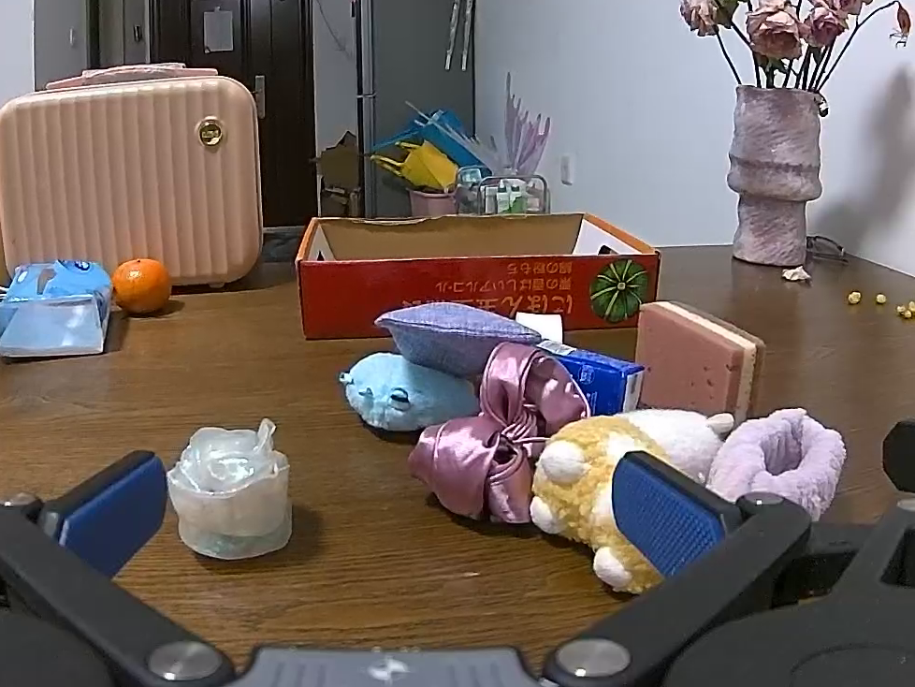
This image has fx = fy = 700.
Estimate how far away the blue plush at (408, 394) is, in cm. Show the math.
True size ≈ 4.3 cm
Edges: (408, 361), (408, 431)
Size in pixels = 431 - 361 = 70 px
Distance = focal length × true size / size in pixels = 700 × 4.3 / 70 = 43.0 cm
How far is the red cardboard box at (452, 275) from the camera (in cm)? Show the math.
True size ≈ 32.6 cm
Edges: (298, 278), (658, 273)
Size in pixels = √((658 - 298)² + (278 - 273)²) = 360 px
Distance = focal length × true size / size in pixels = 700 × 32.6 / 360 = 63.4 cm
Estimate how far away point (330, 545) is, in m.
0.327
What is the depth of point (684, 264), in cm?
86.6
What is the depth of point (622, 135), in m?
1.789
